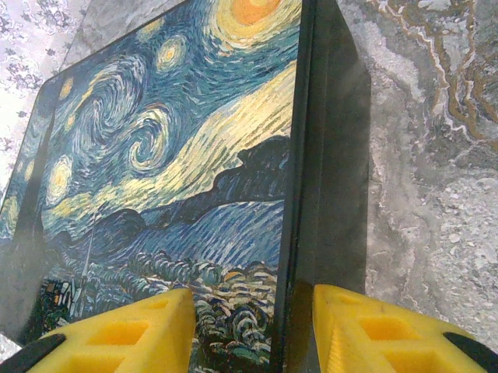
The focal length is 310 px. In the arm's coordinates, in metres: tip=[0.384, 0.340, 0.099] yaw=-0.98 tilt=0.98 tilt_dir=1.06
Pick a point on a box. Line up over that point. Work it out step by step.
Box: pixel (180, 179)
Where the gripper would land: (253, 301)
Offset right in the image ≈ -0.026 m
Offset up in the image ≈ 0.045 m
Image right, in the arm's axes = (cos(yaw), sin(yaw)) = (cos(-0.98), sin(-0.98)) = (0.557, -0.830)
Image up, in the arm's axes = (-sin(yaw), cos(yaw)) = (0.830, 0.557)
Move = offset right · image right + offset up · image up = -0.026 · (0.557, -0.830) + 0.045 · (0.830, 0.557) = (0.023, 0.047) m
New position = tip + move = (0.384, 0.340) + (0.023, 0.047) = (0.407, 0.387) m
Distance to move = √(0.023² + 0.047²) = 0.052 m
Lined up before moving (within 0.02 m)? 0.052 ≥ 0.02, so no
